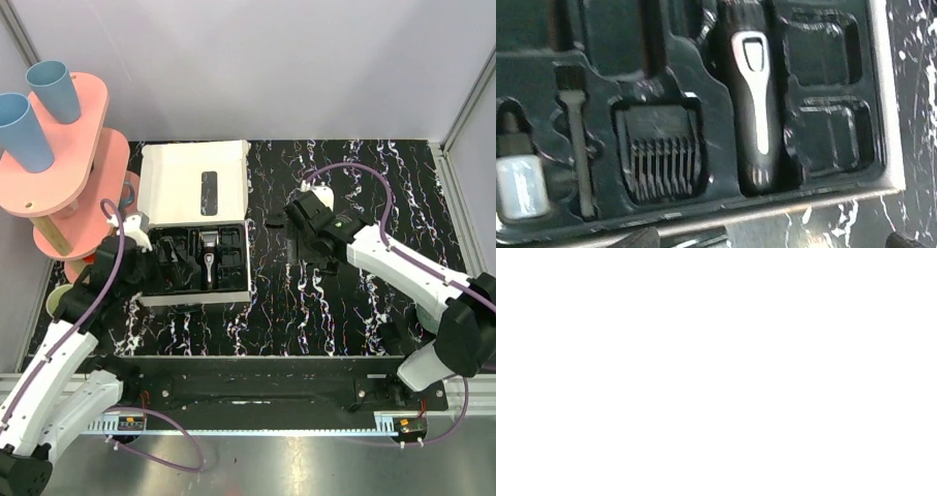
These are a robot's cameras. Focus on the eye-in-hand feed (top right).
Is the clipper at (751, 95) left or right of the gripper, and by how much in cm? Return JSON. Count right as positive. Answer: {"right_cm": -1.5}
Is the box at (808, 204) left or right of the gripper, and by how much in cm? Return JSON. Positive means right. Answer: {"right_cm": 2.2}
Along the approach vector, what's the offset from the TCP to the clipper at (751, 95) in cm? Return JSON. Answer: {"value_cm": 13.6}
